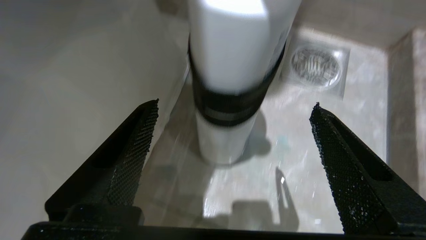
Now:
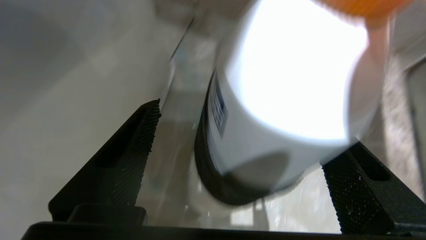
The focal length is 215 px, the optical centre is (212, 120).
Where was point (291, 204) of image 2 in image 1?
[303, 197]
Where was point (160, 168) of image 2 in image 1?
[173, 158]
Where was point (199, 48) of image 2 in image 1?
hidden
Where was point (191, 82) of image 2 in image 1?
hidden
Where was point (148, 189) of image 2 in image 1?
[161, 176]
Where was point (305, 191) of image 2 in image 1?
[320, 185]
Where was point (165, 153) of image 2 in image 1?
[178, 144]
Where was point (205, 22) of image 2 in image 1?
hidden
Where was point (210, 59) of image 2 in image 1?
hidden
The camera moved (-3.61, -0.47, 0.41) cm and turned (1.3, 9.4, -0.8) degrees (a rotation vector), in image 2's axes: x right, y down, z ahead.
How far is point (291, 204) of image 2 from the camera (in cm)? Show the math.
In image 1: (303, 197)
Lens distortion: small
With the camera's turn undone = (303, 197) rotated by (-1.3, -9.4, 0.8) degrees = (263, 199)
Disparity in x = 263 - 291 = -28 px
Pixels from centre = 263 - 212 = 51 px
Depth = (focal length * move right - pixels from centre * move ahead) / disparity = (215 * (-3.61) - 51 * 0.41) / (-28) = (-776.15 - 20.91) / (-28) = -797.06 / (-28) = 28.5 cm
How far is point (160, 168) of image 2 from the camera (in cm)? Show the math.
In image 1: (173, 158)
Lens distortion: small
With the camera's turn undone = (173, 158) rotated by (-1.3, -9.4, 0.8) degrees = (134, 164)
Disparity in x = 134 - 160 = -26 px
Pixels from centre = 134 - 212 = -78 px
Depth = (focal length * move right - pixels from centre * move ahead) / disparity = (215 * (-3.61) - (-78) * 0.41) / (-26) = (-776.15 - (-31.98)) / (-26) = -744.17 / (-26) = 28.6 cm
